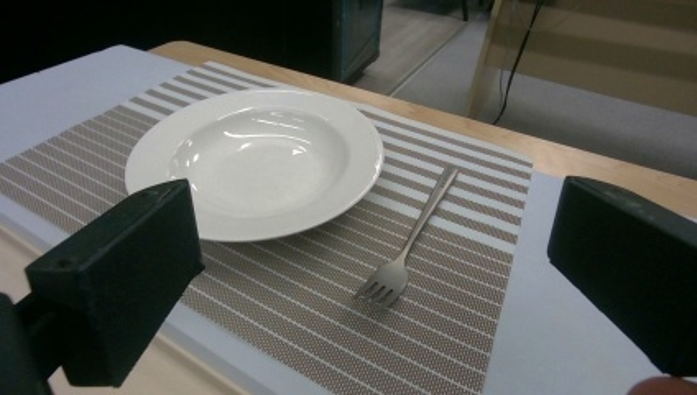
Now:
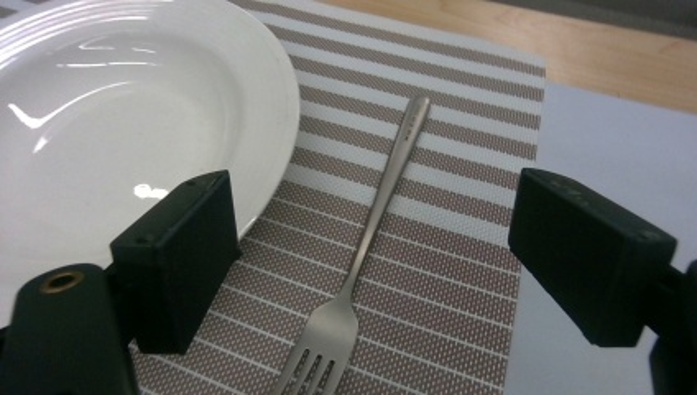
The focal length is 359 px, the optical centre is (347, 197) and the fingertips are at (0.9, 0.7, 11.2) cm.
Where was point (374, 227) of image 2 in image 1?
[419, 229]
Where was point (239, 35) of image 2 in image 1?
[351, 120]
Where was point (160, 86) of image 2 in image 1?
[300, 141]
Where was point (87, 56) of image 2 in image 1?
[269, 118]
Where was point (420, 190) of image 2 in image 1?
[449, 215]
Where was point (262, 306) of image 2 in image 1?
[347, 260]
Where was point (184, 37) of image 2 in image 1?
[321, 117]
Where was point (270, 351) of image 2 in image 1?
[351, 282]
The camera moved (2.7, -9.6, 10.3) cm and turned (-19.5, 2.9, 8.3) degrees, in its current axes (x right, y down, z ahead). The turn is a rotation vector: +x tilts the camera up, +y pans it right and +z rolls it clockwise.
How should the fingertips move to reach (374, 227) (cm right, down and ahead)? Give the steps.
Same point in image 1: (419, 229)
Lens distortion: small
Corrected for the turn = (419, 229) rotated by (19.5, -2.9, -8.3) degrees = (397, 96)
Shift in y = 96 − 227 = -131 px
Pixels from centre = 96 − 197 = -101 px
Depth = (focal length × move down − pixels from centre × move ahead) / shift = (359 × (-9.6) − (-101) × 10.3) / (-131) = (-3446.4 − (-1040.3)) / (-131) = -2406.1 / (-131) = 18.4 cm
Right of the camera = (x − centre x) × depth / focal length = (374 − 347) × 18.4 / 359 = 1.4 cm
Down from the camera = (y − centre y) × depth / focal length = (227 − 197) × 18.4 / 359 = 1.5 cm
Offset = (right, down, depth) − fingertips = (1.4, 1.5, 18.4) − (0.9, 0.7, 11.2) = (0.5, 0.8, 7.2) cm
Between the fingers? no
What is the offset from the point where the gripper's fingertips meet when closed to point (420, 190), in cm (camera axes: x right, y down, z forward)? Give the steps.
Same point in image 1: (449, 215)
Lens distortion: small
Corrected for the turn = (449, 215) rotated by (19.5, -2.9, -8.3) degrees = (426, 76)
Shift in y = 76 − 190 = -114 px
Pixels from centre = 76 − 197 = -121 px
Depth = (focal length × move down − pixels from centre × move ahead) / shift = (359 × (-9.6) − (-121) × 10.3) / (-114) = (-3446.4 − (-1246.3)) / (-114) = -2200.1 / (-114) = 19.3 cm
Right of the camera = (x − centre x) × depth / focal length = (420 − 347) × 19.3 / 359 = 3.9 cm
Down from the camera = (y − centre y) × depth / focal length = (190 − 197) × 19.3 / 359 = -0.4 cm
Offset = (right, down, depth) − fingertips = (3.9, -0.4, 19.3) − (0.9, 0.7, 11.2) = (3.0, -1.1, 8.1) cm
Between the fingers? no
